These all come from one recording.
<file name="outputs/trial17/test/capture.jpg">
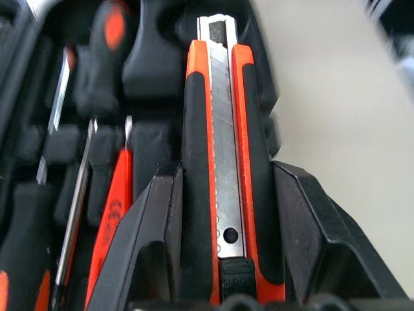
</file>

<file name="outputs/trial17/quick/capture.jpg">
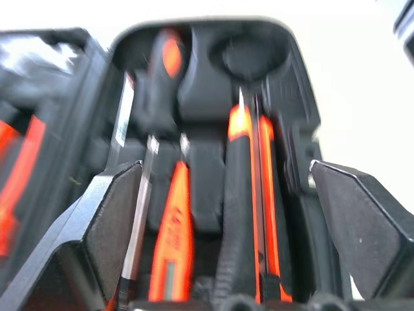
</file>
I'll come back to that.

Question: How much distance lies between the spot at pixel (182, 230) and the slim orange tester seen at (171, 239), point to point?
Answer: 0.7 centimetres

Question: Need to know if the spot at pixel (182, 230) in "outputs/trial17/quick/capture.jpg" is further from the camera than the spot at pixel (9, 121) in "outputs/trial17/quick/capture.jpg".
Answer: No

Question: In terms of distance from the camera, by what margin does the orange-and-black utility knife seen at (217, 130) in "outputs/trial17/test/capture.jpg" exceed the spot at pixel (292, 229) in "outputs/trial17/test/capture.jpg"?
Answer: 3.8 centimetres

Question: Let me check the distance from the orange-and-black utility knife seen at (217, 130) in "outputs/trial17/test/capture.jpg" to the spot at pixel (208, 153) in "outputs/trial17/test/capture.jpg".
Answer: 1.6 centimetres

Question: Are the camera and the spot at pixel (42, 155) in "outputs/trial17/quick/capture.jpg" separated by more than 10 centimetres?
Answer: Yes

